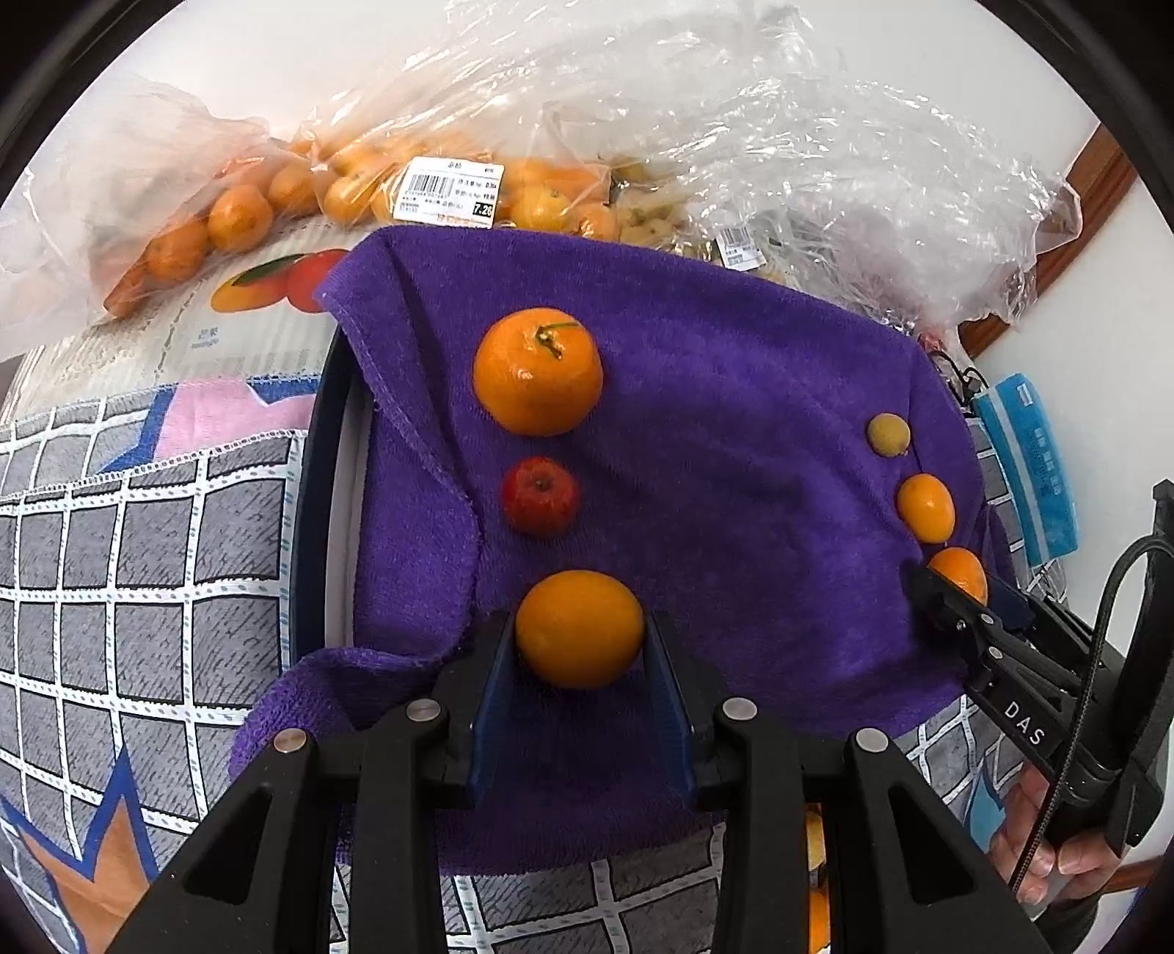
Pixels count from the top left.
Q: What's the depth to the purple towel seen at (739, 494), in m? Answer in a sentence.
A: Along the camera's viewing axis, the purple towel seen at (739, 494) is 0.169m out.
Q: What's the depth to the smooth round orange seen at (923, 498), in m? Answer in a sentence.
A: Along the camera's viewing axis, the smooth round orange seen at (923, 498) is 0.176m out.
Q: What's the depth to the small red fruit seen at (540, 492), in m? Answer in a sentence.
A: Along the camera's viewing axis, the small red fruit seen at (540, 492) is 0.129m out.
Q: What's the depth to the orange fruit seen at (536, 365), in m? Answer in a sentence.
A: Along the camera's viewing axis, the orange fruit seen at (536, 365) is 0.129m out.
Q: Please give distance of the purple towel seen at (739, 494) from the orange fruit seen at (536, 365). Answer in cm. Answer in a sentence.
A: The straight-line distance between the purple towel seen at (739, 494) and the orange fruit seen at (536, 365) is 9.3cm.
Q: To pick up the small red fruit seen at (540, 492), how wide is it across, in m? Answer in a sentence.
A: A gripper closing on the small red fruit seen at (540, 492) needs an opening of about 0.023m.
